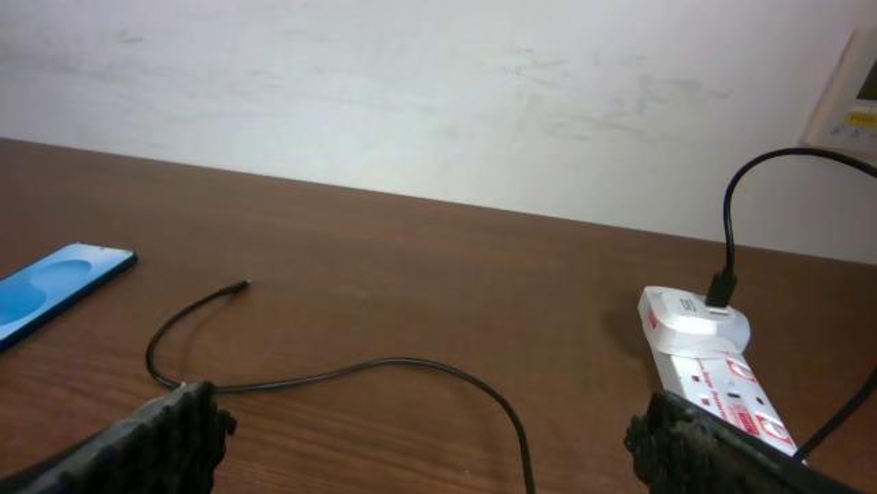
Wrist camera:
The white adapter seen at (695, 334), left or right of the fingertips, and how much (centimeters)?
Taken left-right from the claw, the white adapter seen at (695, 334) is located 19.5 cm right.

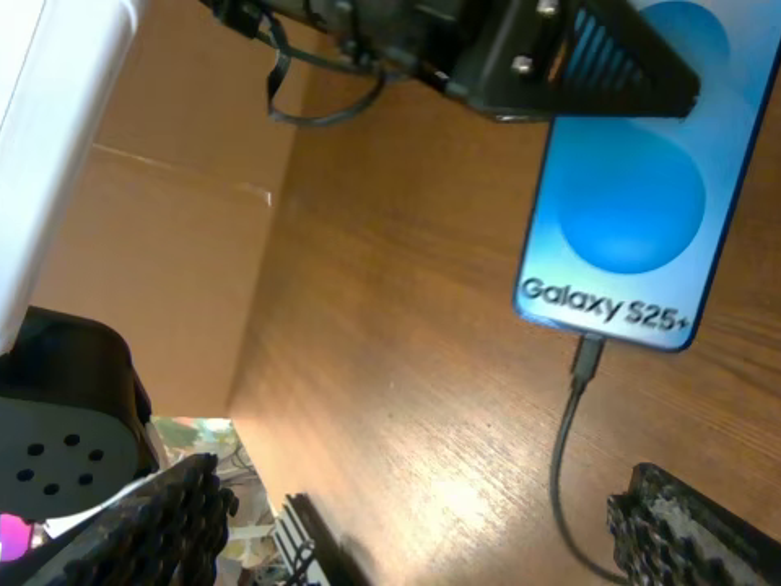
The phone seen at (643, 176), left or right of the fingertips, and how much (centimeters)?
Taken left-right from the claw, the phone seen at (643, 176) is located 8.3 cm right.

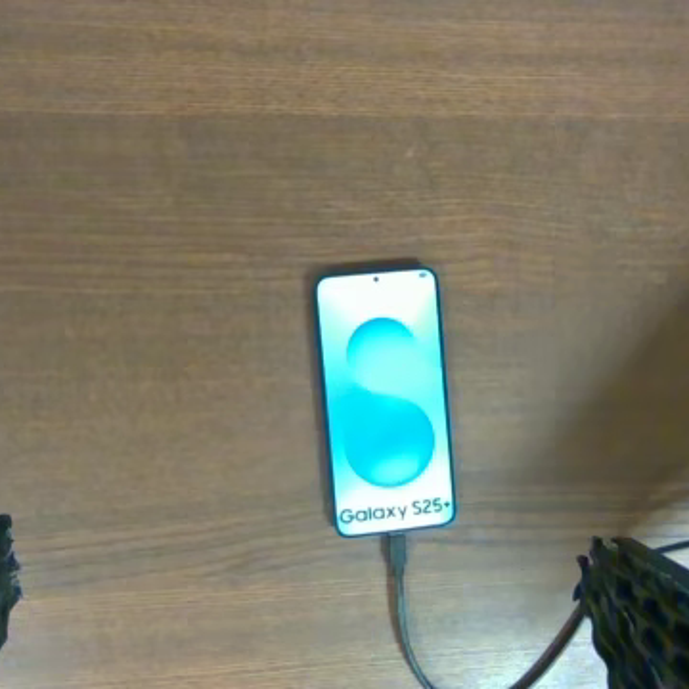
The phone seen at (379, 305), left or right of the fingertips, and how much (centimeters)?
Taken left-right from the claw, the phone seen at (379, 305) is located 4.1 cm right.

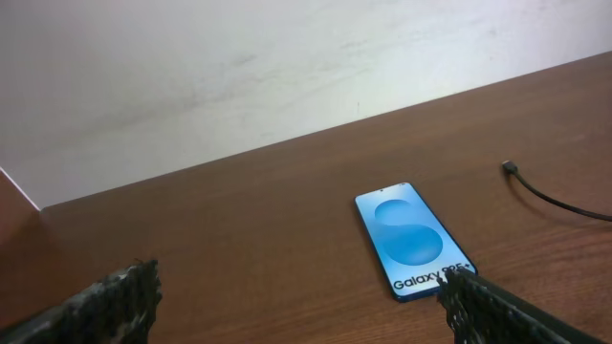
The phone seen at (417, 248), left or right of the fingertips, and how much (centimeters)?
Taken left-right from the claw, the phone seen at (417, 248) is located 10.9 cm right.

